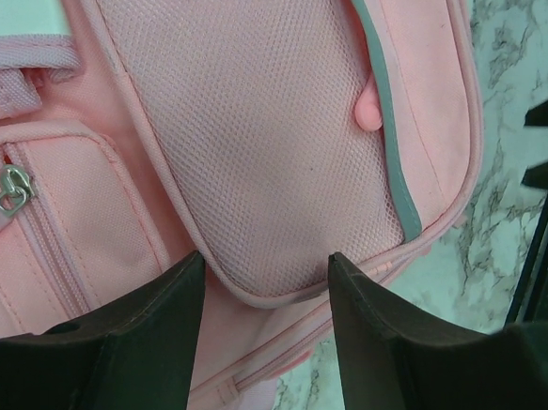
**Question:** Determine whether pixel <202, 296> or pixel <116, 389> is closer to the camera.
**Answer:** pixel <116, 389>

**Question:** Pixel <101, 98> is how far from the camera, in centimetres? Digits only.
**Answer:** 14.1

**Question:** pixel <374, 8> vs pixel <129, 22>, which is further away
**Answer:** pixel <374, 8>

